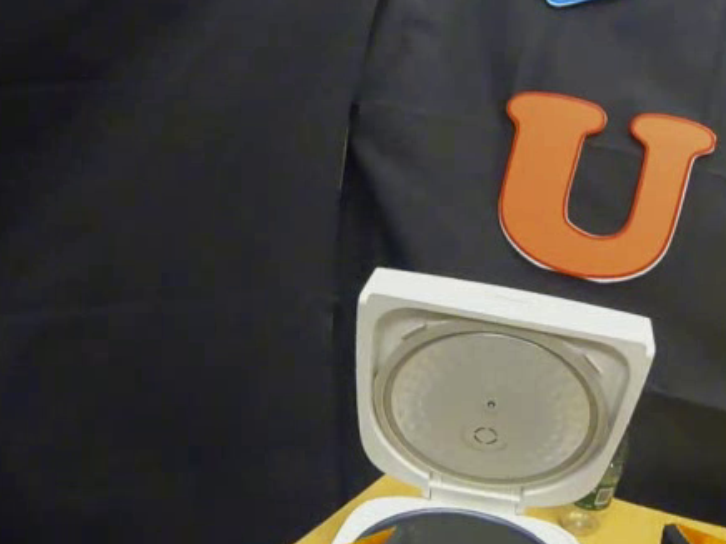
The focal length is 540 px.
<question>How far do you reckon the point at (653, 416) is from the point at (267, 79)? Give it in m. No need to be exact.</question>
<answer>My estimate is 0.81 metres.</answer>
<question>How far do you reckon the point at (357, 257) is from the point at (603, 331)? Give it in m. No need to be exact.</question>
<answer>My estimate is 0.60 metres.</answer>
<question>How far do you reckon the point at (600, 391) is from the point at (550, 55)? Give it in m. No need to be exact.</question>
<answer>My estimate is 0.59 metres.</answer>
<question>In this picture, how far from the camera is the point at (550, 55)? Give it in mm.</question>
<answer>About 699 millimetres from the camera.</answer>
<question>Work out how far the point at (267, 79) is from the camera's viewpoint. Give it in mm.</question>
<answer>Roughly 745 millimetres from the viewpoint.</answer>
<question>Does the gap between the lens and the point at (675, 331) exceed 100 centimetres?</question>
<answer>no</answer>
